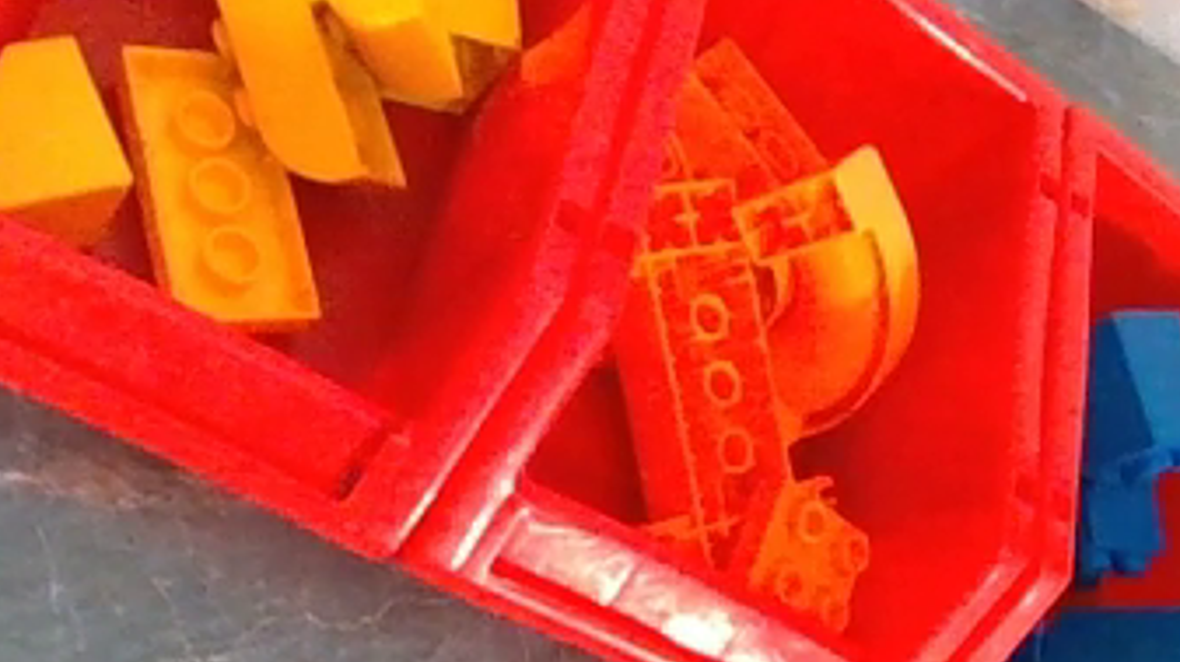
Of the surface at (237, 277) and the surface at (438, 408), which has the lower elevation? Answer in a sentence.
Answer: The surface at (237, 277) is lower.
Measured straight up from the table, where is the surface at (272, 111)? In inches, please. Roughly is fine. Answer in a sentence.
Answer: It's 1 in up.
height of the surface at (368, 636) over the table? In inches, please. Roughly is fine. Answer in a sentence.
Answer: It's 0 in up.
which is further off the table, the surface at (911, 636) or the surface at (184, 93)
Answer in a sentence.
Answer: It's the surface at (911, 636).
